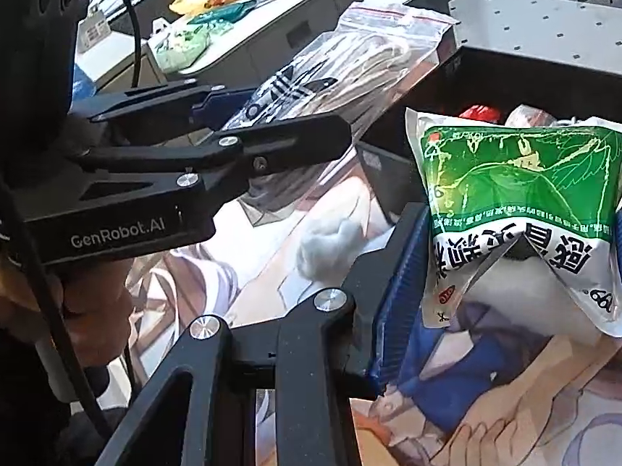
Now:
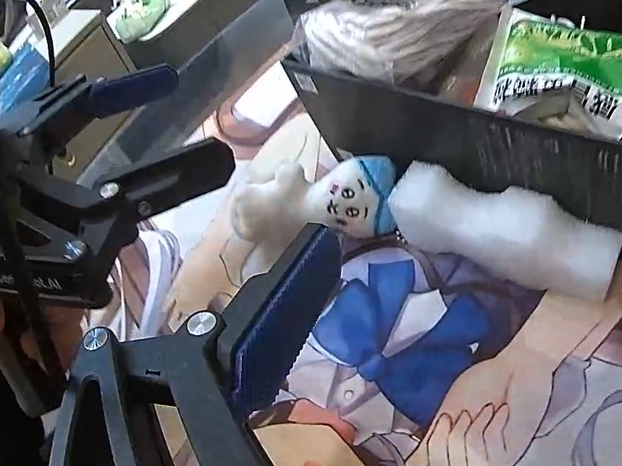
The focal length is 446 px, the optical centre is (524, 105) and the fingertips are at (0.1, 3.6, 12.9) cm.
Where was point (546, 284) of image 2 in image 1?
[552, 331]
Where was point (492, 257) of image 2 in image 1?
[510, 307]
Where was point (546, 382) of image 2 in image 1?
[547, 405]
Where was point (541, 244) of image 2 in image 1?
[551, 298]
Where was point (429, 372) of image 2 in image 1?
[455, 392]
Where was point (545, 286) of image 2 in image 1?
[551, 333]
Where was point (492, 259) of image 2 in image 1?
[510, 309]
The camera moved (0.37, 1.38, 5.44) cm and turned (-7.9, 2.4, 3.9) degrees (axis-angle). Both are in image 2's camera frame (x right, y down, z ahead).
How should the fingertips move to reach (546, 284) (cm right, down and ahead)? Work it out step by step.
Match in image 1: (552, 331)
Lens distortion: too large to triangulate
Estimated depth ≈ 16.1 cm
Right of the camera ≈ 0.9 cm
Down from the camera ≈ 6.8 cm
Offset = (right, down, depth) − fingertips = (0.9, 6.8, 16.1) − (0.1, 3.6, 12.9) = (0.8, 3.2, 3.2) cm
If I closed now, would that point be between the fingertips? no
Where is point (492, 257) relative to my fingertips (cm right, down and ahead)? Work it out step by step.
Match in image 1: (510, 307)
Lens distortion: too large to triangulate
Estimated depth ≈ 16.0 cm
Right of the camera ≈ -1.2 cm
Down from the camera ≈ 5.7 cm
Offset = (right, down, depth) − fingertips = (-1.2, 5.7, 16.0) − (0.1, 3.6, 12.9) = (-1.3, 2.1, 3.1) cm
If I closed now, would that point be between the fingertips? no
